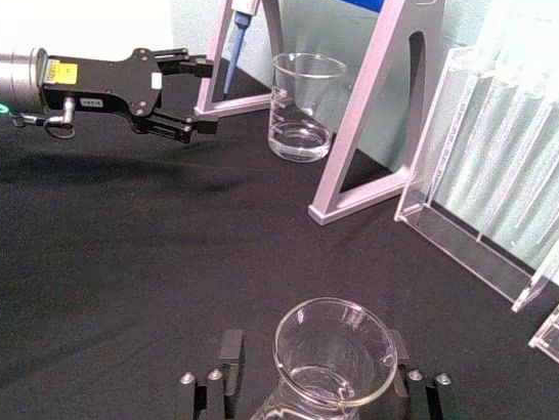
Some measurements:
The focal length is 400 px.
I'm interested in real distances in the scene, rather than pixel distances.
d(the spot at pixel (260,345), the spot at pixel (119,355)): 4.0 inches
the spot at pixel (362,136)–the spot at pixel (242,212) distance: 8.9 inches
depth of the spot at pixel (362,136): 22.1 inches
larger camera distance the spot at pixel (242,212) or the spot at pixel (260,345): the spot at pixel (242,212)
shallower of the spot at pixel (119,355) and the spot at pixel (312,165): the spot at pixel (119,355)
